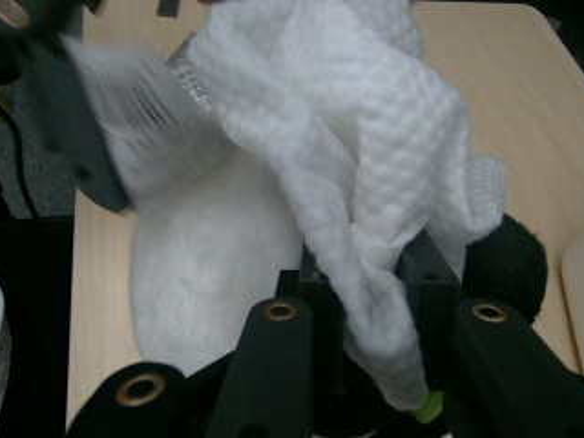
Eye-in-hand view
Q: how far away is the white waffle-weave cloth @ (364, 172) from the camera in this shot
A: 8.2cm
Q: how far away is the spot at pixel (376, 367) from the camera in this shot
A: 7.6cm
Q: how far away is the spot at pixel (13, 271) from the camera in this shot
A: 41.6cm
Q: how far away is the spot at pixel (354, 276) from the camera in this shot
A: 7.7cm
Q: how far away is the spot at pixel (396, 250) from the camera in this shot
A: 8.4cm
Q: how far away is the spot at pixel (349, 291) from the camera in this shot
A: 7.6cm
